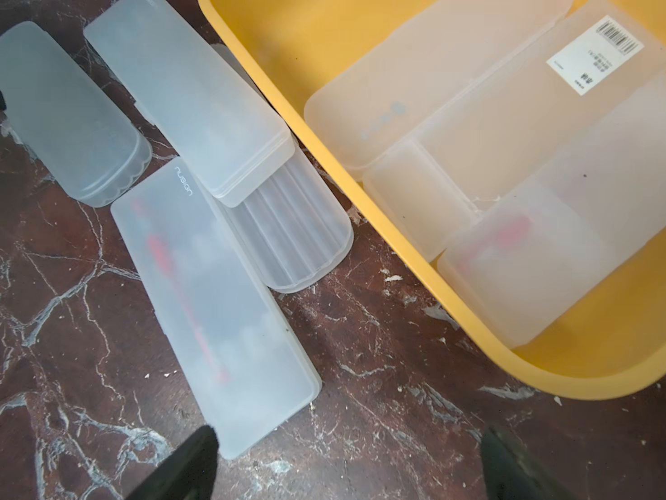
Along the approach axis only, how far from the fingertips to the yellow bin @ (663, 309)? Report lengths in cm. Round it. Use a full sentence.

The axial distance from the jaws to the yellow bin @ (663, 309) is 6 cm.

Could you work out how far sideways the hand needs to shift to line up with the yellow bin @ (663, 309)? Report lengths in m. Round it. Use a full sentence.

With respect to the gripper tips, the lateral displacement of the yellow bin @ (663, 309) is 0.15 m right.

